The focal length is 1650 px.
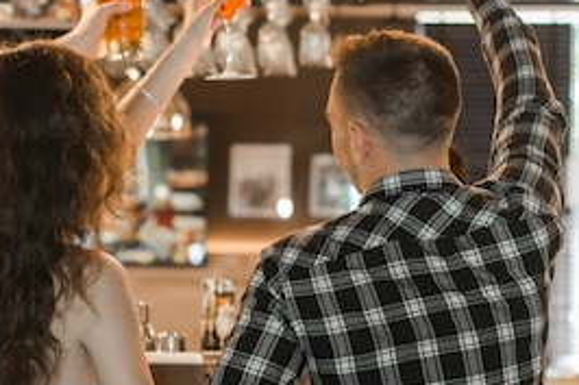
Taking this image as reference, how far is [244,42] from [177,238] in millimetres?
2943

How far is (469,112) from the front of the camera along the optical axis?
8.38 metres

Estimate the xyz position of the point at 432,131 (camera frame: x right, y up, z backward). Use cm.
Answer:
(20, 9, -236)

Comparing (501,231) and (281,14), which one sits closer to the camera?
(501,231)

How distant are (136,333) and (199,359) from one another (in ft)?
5.50

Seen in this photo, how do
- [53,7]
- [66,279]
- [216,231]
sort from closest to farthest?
1. [66,279]
2. [53,7]
3. [216,231]

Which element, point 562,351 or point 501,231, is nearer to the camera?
point 501,231

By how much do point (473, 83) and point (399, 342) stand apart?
6131 millimetres

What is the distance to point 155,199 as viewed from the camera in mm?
7921

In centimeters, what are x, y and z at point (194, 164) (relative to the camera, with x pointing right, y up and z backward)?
(-46, 14, -794)

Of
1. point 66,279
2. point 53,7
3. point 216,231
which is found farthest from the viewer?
point 216,231

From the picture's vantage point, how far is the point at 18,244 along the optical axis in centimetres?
224

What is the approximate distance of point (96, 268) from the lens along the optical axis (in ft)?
7.36

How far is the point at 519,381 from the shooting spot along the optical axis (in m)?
2.29

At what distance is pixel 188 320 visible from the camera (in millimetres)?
7759

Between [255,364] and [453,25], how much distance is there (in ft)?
20.2

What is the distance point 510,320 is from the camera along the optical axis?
2.28 metres

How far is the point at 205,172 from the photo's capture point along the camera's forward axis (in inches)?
313

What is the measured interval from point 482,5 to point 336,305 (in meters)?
0.72

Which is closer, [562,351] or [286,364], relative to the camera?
[286,364]

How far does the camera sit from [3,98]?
2290mm

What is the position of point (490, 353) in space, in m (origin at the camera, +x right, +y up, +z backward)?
(0.27, -0.22, -2.26)

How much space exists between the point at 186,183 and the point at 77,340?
18.7 feet
